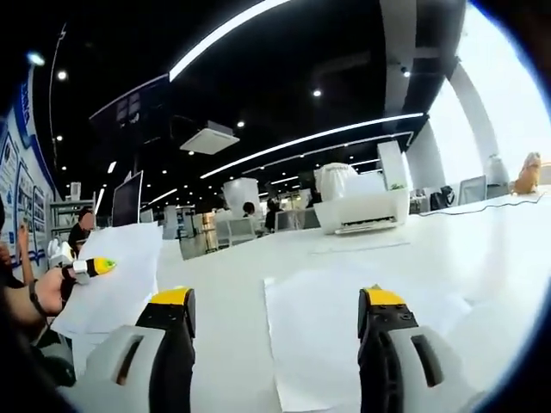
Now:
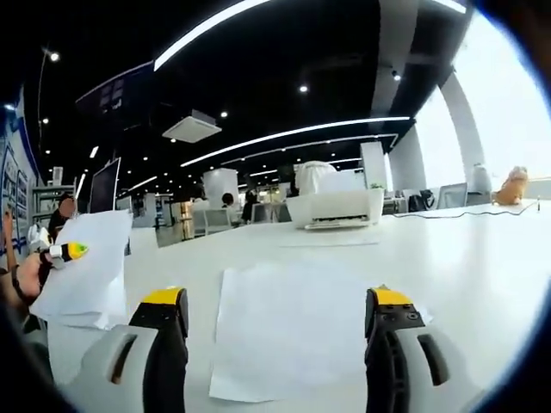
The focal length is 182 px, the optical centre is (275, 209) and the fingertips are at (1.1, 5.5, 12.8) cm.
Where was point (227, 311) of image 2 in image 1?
[277, 323]
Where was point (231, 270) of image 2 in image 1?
[270, 280]
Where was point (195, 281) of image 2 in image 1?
[232, 293]
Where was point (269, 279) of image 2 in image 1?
[311, 286]
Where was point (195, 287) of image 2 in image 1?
[232, 299]
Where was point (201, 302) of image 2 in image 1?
[244, 315]
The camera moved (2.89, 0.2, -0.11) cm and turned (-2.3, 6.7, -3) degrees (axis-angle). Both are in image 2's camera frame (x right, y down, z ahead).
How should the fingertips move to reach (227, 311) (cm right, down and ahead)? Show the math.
In image 1: (277, 323)
Lens distortion: too large to triangulate
Depth ≈ 19.1 cm
Right of the camera ≈ -5.9 cm
Down from the camera ≈ 12.4 cm
Offset = (right, down, depth) − fingertips = (-5.9, 12.4, 19.1) − (1.1, 5.5, 12.8) = (-7.0, 6.9, 6.3) cm
Between the fingers? no
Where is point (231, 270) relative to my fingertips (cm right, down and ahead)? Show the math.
In image 1: (270, 280)
Lens distortion: too large to triangulate
Depth ≈ 34.2 cm
Right of the camera ≈ -9.0 cm
Down from the camera ≈ 12.3 cm
Offset = (right, down, depth) − fingertips = (-9.0, 12.3, 34.2) − (1.1, 5.5, 12.8) = (-10.1, 6.8, 21.4) cm
Between the fingers? no
